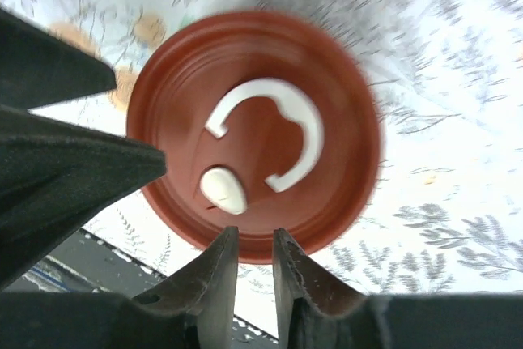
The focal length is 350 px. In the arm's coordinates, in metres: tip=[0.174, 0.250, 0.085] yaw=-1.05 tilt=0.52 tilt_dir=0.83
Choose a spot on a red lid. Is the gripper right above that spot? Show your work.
Red lid: at (237, 48)
Going straight down, the gripper lands at: (260, 220)
Error right in the image ~ -0.009 m
Error up in the image ~ 0.073 m
Image right, in the arm's axes = (cos(yaw), sin(yaw)) = (cos(-1.05), sin(-1.05)) = (0.498, -0.867)
Image up, in the arm's axes = (-sin(yaw), cos(yaw)) = (0.867, 0.498)
Move = error right * image right + error up * image up = -0.009 * (0.498, -0.867) + 0.073 * (0.867, 0.498) = (0.059, 0.044) m
Goal = tip + move = (0.174, 0.250) + (0.059, 0.044) = (0.233, 0.294) m
Length of the move = sqrt(0.059**2 + 0.044**2) = 0.074 m
Lined up (within 0.02 m)? 0.074 >= 0.02, so no
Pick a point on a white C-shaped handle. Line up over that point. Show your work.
White C-shaped handle: at (297, 108)
Going straight down, the gripper lands at: (260, 220)
Error right in the image ~ 0.015 m
Error up in the image ~ 0.050 m
Image right, in the arm's axes = (cos(yaw), sin(yaw)) = (cos(-1.05), sin(-1.05)) = (0.498, -0.867)
Image up, in the arm's axes = (-sin(yaw), cos(yaw)) = (0.867, 0.498)
Move = error right * image right + error up * image up = 0.015 * (0.498, -0.867) + 0.050 * (0.867, 0.498) = (0.051, 0.012) m
Goal = tip + move = (0.174, 0.250) + (0.051, 0.012) = (0.225, 0.262) m
Length of the move = sqrt(0.051**2 + 0.012**2) = 0.052 m
Lined up already (within 0.02 m)? 0.052 >= 0.02, so no
